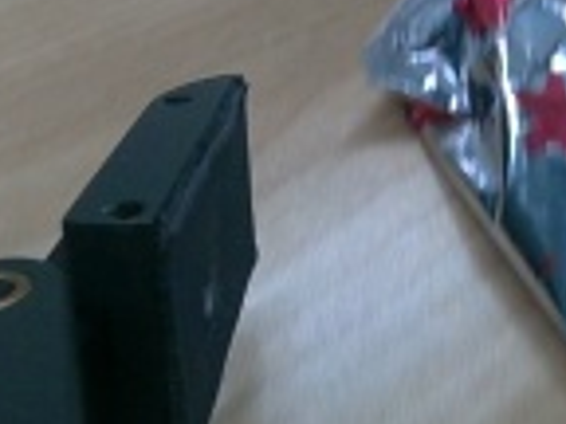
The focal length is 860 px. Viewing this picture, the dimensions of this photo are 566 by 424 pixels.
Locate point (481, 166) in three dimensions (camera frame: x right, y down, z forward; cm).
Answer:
(3.3, -0.7, 13.7)

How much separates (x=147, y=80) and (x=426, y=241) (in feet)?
0.185

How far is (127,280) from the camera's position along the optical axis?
78 millimetres

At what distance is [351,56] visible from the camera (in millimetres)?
155

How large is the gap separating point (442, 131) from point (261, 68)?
35 millimetres

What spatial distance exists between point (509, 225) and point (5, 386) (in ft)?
0.285

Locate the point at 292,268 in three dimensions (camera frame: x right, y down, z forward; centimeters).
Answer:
(0.2, 0.9, 13.7)

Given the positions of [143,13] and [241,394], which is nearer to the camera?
[241,394]

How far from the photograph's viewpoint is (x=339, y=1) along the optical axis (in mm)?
161

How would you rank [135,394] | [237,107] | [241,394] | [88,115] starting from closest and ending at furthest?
[135,394]
[237,107]
[241,394]
[88,115]

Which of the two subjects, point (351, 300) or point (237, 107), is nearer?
point (237, 107)

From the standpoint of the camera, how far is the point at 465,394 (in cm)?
12.7

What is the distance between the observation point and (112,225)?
3.01 inches

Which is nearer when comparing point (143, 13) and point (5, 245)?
point (5, 245)

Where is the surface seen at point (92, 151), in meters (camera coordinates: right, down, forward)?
(-0.031, -0.010, 0.147)

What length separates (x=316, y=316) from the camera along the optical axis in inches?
5.25

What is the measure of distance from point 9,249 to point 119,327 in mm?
65

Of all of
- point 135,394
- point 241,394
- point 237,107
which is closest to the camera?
point 135,394

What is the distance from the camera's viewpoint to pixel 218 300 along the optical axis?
96 mm

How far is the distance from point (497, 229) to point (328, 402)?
3.8 centimetres

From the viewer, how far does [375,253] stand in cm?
13.8

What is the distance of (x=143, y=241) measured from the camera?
0.076 metres

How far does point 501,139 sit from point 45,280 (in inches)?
3.19
